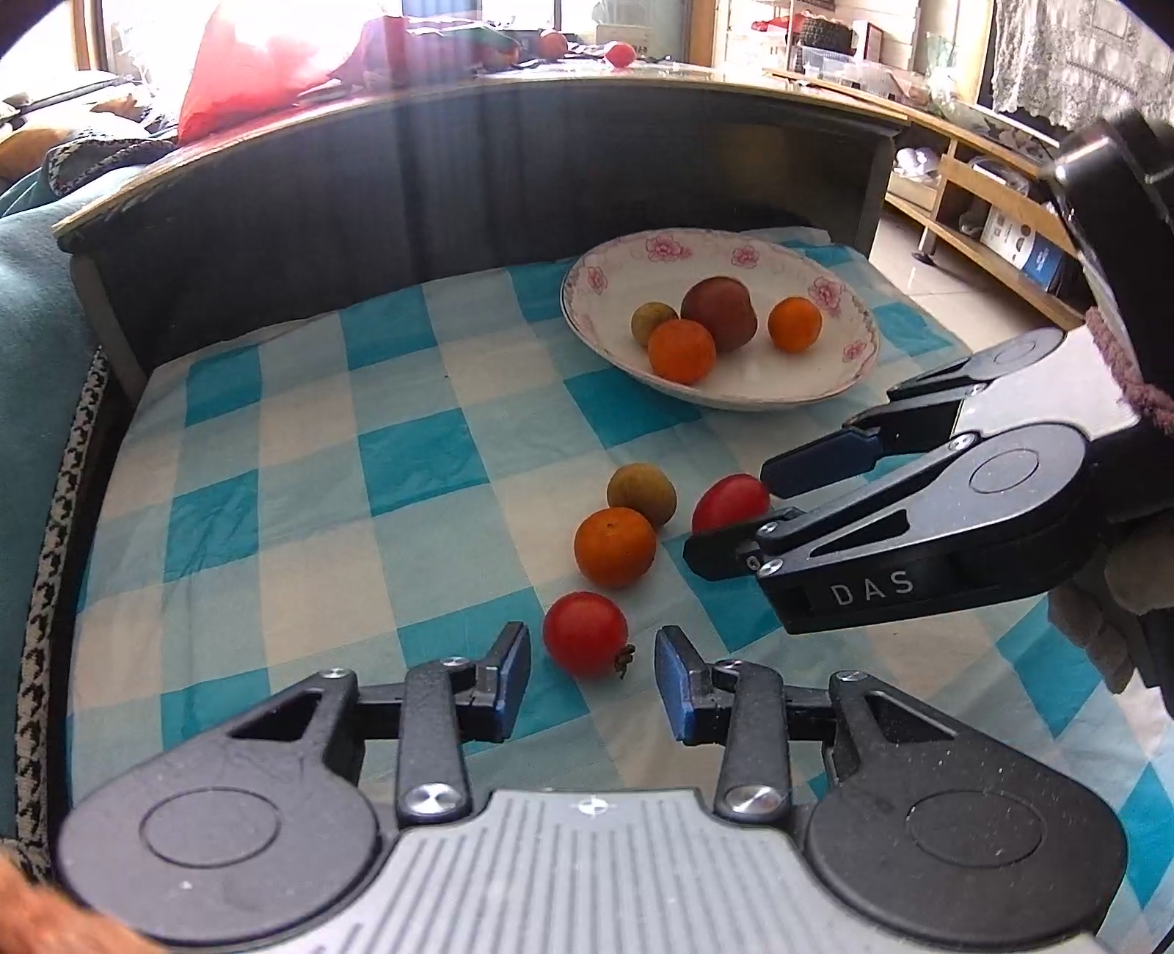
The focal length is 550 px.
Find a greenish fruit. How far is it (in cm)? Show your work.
Position in the image: (642, 494)
Opposite edges: (612, 476), (676, 508)
Apparent size = √((676 − 612)² + (508 − 476)²) = 72 px
Actual size ≈ 2.9 cm
Depth = focal length × actual size ÷ apparent size = 550 × 2.9 ÷ 72 = 22.2 cm
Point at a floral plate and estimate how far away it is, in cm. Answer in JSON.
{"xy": [742, 253], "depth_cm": 32.8}
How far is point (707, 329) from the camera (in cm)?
26.7
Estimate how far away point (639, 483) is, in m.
0.21
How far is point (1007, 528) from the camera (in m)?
0.08
